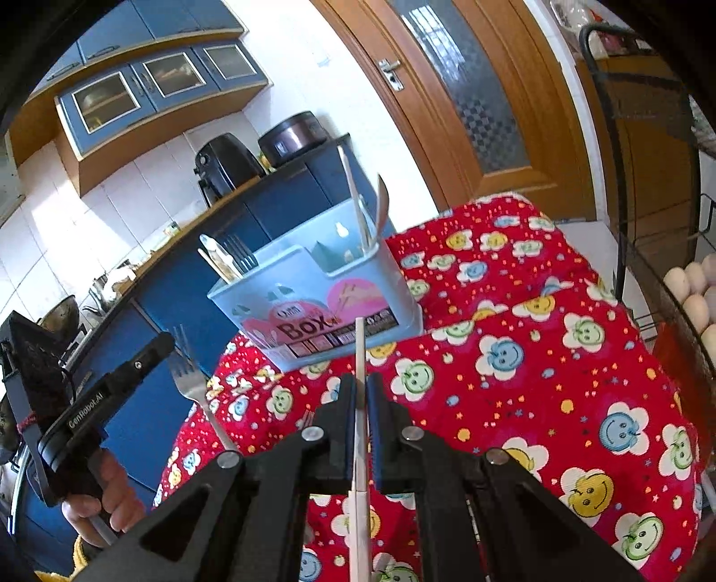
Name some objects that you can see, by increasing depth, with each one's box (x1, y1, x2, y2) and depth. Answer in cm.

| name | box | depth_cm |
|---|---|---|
| blue plastic utensil box | [207, 200, 423, 372] | 23.4 |
| blue wall cabinet | [136, 204, 269, 377] | 59.9 |
| black air fryer | [194, 133, 266, 206] | 87.5 |
| blue wall cabinet | [307, 144, 395, 237] | 111.2 |

